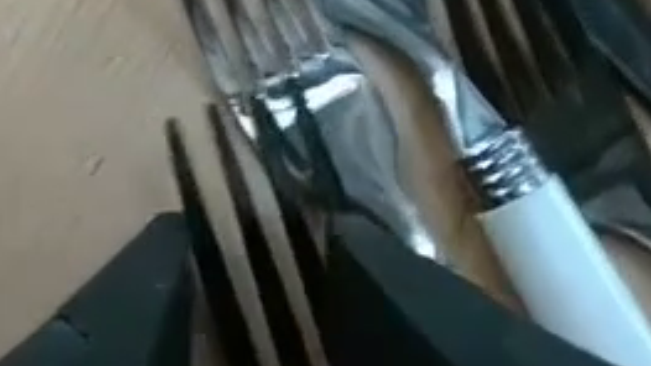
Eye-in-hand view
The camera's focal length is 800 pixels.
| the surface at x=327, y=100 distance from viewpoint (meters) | 0.11 |
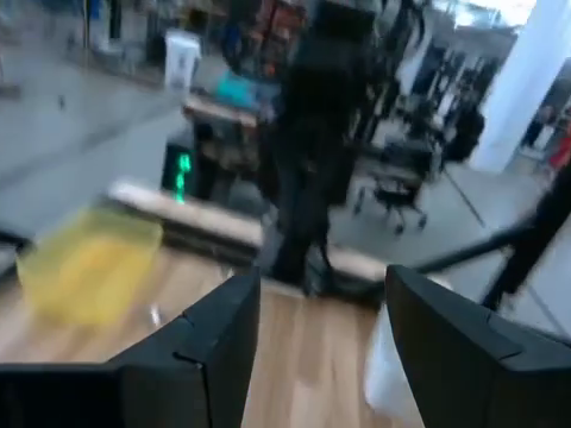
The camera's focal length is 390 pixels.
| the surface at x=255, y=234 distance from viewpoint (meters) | 0.80 |
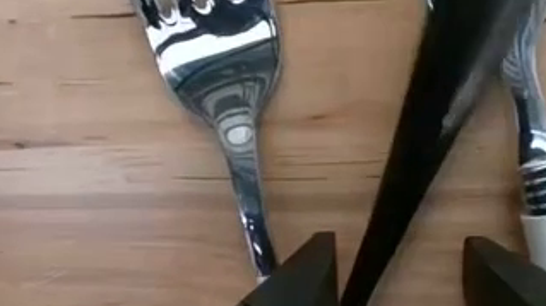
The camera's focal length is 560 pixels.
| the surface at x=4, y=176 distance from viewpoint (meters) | 0.13 |
